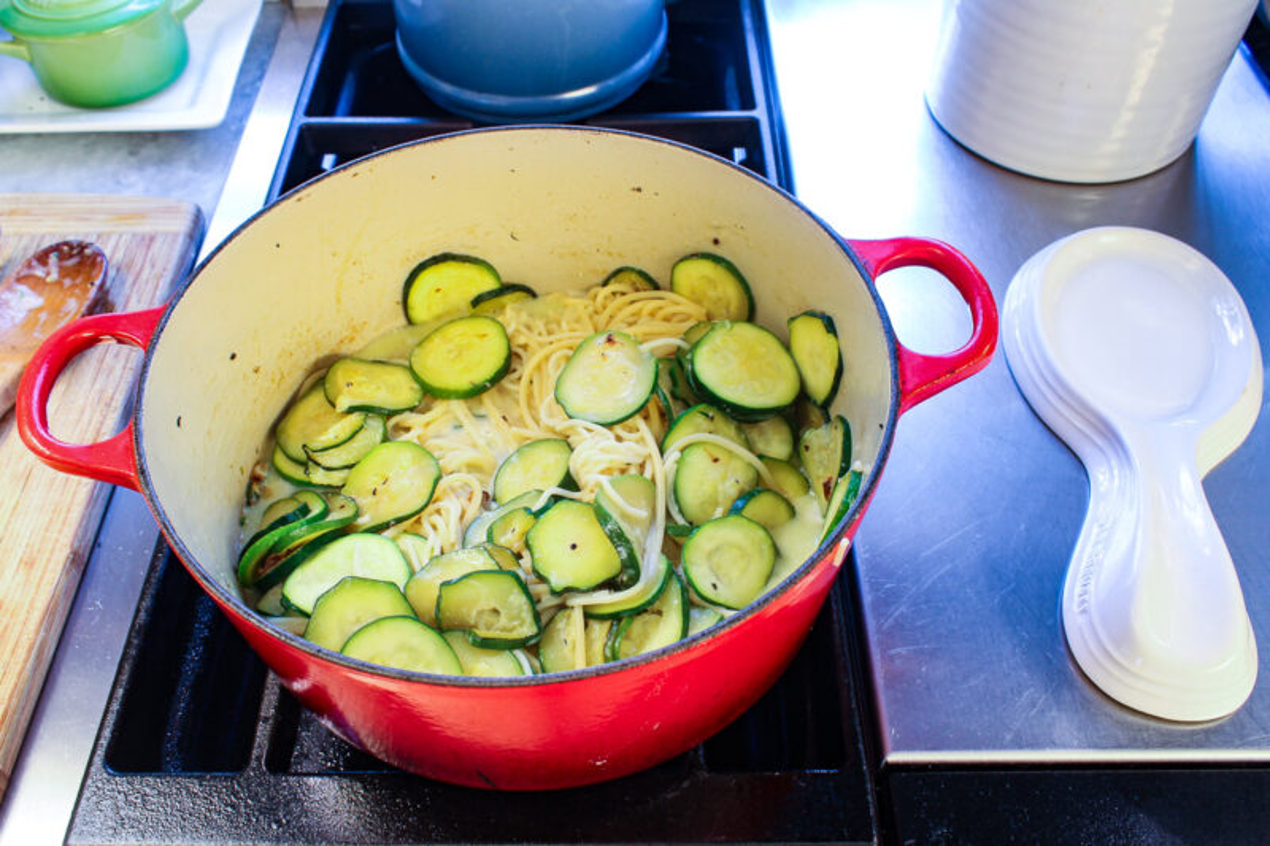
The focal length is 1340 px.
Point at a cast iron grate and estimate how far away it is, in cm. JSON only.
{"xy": [335, 792], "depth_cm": 47.8}
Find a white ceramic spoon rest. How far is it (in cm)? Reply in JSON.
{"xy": [1145, 456], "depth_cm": 53.4}
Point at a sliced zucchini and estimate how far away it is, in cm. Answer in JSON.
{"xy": [345, 565], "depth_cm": 51.9}
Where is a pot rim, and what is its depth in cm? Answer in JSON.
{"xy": [564, 676], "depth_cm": 39.3}
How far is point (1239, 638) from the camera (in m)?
0.49
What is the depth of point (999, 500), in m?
0.55
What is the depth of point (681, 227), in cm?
59.0
